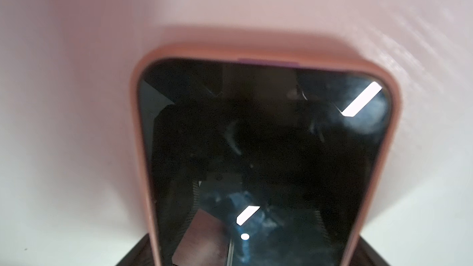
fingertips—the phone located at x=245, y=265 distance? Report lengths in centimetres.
My estimate: 1.5 centimetres.
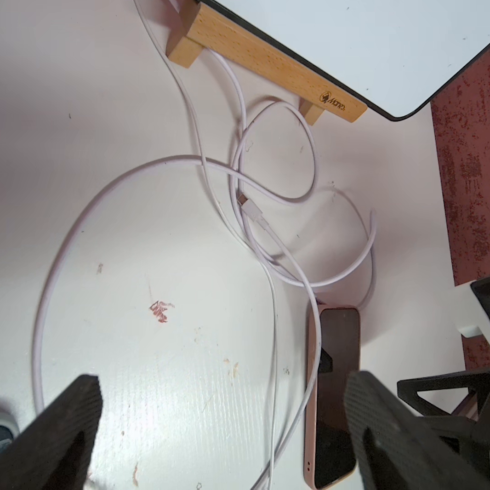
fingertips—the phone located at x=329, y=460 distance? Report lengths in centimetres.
My estimate: 27.2 centimetres.
